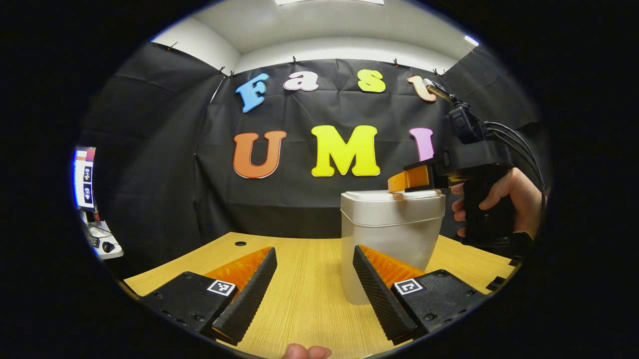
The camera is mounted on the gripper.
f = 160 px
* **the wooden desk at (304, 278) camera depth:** 37.6cm.
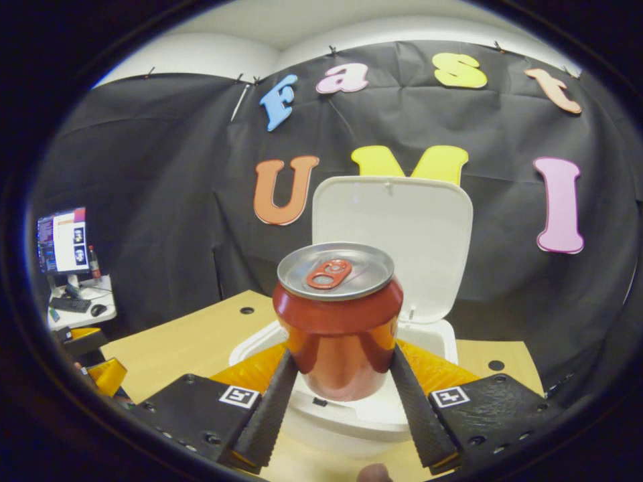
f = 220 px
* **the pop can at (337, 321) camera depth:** 8.1cm.
